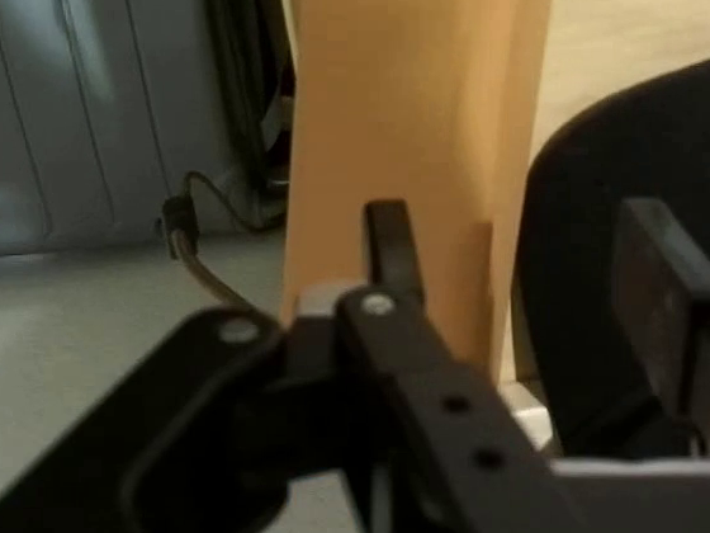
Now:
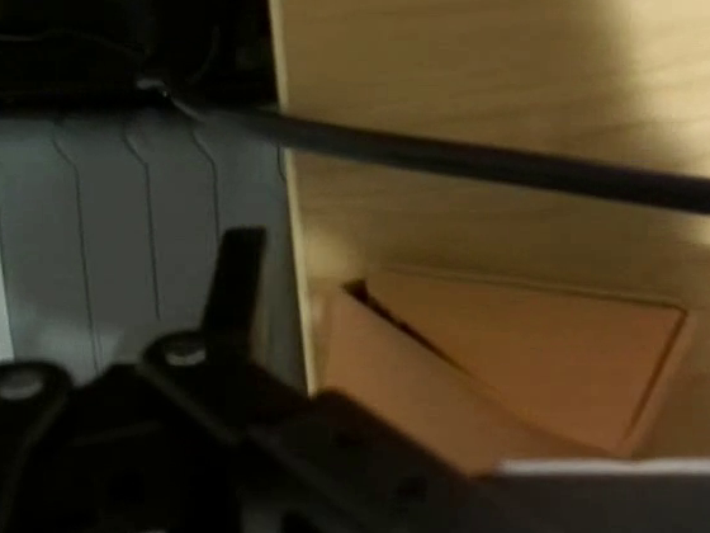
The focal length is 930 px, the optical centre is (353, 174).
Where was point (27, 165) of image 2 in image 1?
out of view
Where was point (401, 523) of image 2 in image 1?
on the gripper
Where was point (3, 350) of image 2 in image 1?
out of view
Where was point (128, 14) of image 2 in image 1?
out of view
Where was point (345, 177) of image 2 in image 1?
out of view
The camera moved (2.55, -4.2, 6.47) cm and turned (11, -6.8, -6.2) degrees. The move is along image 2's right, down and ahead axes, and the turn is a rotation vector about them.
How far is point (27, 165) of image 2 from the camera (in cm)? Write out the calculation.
In image 1: out of view, so can't triangulate
Depth ≈ 78.1 cm
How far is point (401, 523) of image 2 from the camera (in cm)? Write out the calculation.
In image 1: it moves with the camera, so can't triangulate
Depth ≈ 8.1 cm
